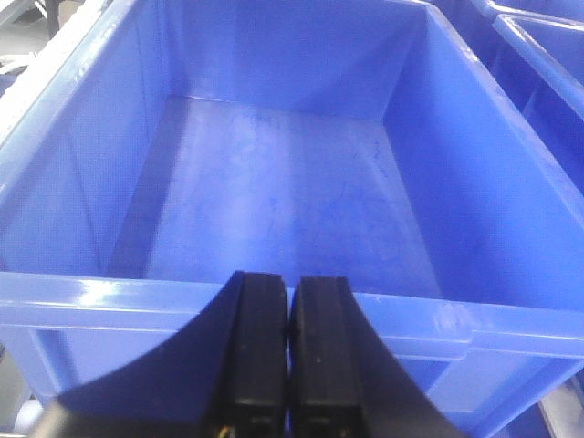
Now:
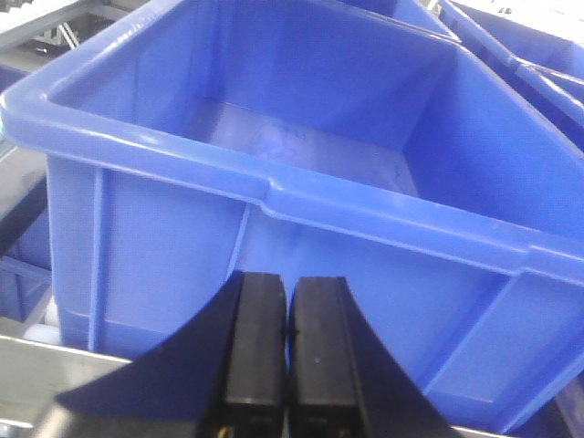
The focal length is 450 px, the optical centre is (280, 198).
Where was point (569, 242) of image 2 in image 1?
[518, 312]
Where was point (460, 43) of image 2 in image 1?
[430, 1]
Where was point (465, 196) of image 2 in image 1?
[442, 186]
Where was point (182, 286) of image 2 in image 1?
hidden
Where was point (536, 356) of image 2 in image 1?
[502, 386]
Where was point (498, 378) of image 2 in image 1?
[470, 402]
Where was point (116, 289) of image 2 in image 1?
hidden
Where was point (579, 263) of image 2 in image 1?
[527, 338]
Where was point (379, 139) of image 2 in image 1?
[356, 112]
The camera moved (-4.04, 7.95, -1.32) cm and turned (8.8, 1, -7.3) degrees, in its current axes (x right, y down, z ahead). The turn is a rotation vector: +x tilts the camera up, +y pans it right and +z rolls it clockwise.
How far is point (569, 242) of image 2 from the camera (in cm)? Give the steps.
Match in image 1: (518, 312)
Lens distortion: small
Without the rotation = (518, 312) rotated by (-8.8, -1, 7.3) degrees = (500, 419)
Parallax in y = 419 - 242 = 177 px
Pixels from centre = 419 - 198 = 221 px
Depth = (focal length × move down - pixels from centre × move ahead) / parallax = (450 × 7.95 - 221 × (-1.32)) / 177 = (3577.5 - (-291.72)) / 177 = 3869.22 / 177 = 21.9 cm
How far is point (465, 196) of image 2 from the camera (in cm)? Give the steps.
Match in image 1: (442, 186)
Lens distortion: small
Without the rotation = (442, 186) rotated by (-8.8, -1, 7.3) degrees = (431, 276)
Parallax in y = 276 - 196 = 80 px
Pixels from centre = 276 - 198 = 78 px
Depth = (focal length × move down - pixels from centre × move ahead) / parallax = (450 × 7.95 - 78 × (-1.32)) / 80 = (3577.5 - (-102.96)) / 80 = 3680.46 / 80 = 46.0 cm
